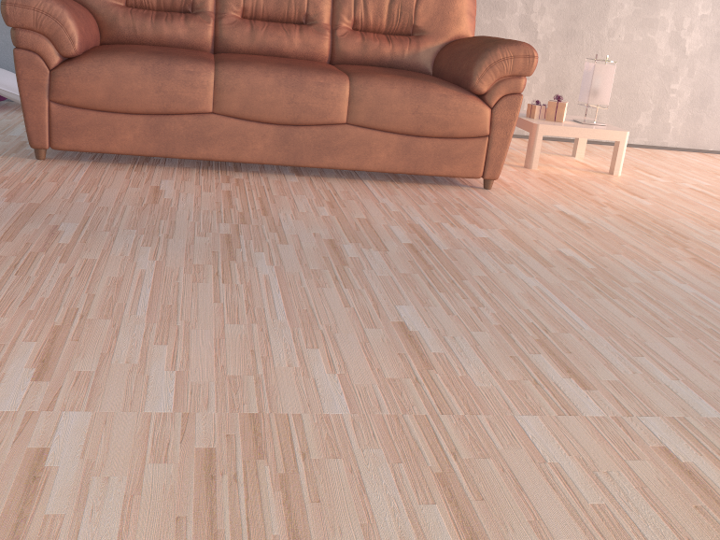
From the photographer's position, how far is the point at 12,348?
169cm

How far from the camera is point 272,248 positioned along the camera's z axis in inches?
100

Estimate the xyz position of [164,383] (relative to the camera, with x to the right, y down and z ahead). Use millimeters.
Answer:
(-381, 221, 1615)

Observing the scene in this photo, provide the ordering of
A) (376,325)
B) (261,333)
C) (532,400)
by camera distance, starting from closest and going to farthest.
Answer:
(532,400)
(261,333)
(376,325)

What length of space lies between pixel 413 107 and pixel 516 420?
215 cm

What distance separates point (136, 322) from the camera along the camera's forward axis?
1886mm

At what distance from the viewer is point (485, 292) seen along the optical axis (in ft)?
7.70

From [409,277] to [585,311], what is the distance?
1.66ft

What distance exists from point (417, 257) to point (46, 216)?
118 cm

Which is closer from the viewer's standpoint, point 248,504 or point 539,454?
point 248,504

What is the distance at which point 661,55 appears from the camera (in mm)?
5500

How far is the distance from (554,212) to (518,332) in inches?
58.2

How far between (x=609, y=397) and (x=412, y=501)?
642 mm

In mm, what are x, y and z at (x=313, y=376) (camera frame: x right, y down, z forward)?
(-97, 220, 1715)

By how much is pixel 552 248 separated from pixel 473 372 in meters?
1.18

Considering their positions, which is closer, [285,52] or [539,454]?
[539,454]

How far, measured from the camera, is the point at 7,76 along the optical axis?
4.39 metres

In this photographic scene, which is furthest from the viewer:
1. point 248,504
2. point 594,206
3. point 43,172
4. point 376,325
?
point 594,206

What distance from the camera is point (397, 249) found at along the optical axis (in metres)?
2.67

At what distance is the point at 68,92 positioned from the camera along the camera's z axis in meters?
3.27

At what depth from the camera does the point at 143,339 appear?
180cm

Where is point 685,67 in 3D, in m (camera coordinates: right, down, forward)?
(2.18, -1.35, 5.56)
